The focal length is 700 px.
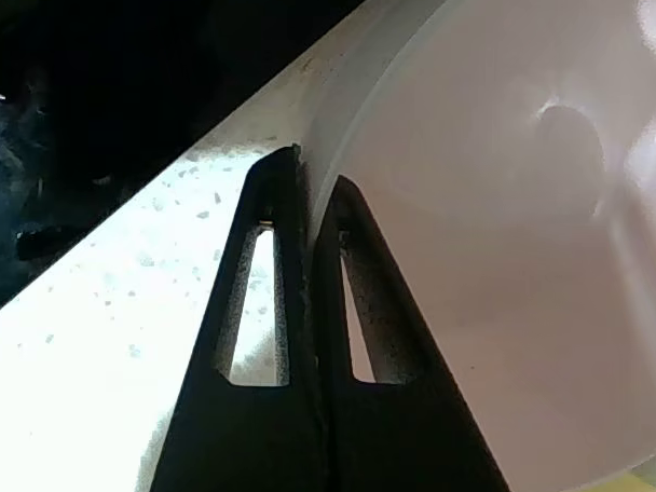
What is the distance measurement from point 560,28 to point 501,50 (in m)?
0.014

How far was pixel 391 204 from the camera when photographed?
17.4 centimetres

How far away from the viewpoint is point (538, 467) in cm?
17.6

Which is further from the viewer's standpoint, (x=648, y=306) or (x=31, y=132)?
(x=648, y=306)

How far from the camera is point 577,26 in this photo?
16.7 centimetres

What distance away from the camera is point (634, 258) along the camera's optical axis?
0.194 meters

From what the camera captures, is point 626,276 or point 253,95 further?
point 626,276

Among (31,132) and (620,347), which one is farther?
(620,347)

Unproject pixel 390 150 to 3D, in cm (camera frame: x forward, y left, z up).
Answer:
(16.8, -1.4, 2.3)

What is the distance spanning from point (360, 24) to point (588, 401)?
0.109 metres

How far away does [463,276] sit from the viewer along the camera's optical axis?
0.188m

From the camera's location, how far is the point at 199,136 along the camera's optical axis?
0.162m

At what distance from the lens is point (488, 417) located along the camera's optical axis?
7.10 inches

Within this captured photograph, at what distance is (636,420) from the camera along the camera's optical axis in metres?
0.185

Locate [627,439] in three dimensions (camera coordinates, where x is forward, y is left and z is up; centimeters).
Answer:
(18.2, -7.1, -4.6)

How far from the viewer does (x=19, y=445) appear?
185mm

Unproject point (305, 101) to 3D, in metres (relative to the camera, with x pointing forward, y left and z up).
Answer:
(0.168, 0.006, 0.035)

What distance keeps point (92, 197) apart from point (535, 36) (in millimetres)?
109

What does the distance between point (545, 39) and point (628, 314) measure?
7.5 cm

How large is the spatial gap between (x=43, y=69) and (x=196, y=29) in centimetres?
3.4

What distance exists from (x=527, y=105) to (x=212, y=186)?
0.258 ft
